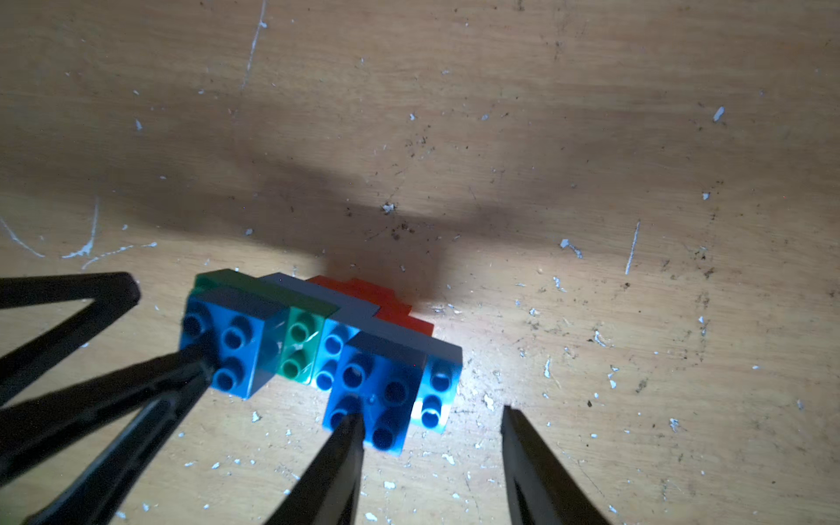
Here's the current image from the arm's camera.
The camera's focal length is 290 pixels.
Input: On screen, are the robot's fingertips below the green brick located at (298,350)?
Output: yes
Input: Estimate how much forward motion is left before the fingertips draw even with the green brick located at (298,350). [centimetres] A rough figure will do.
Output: 3
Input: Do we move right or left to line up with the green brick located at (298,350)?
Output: left
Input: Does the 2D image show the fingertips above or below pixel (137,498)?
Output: above
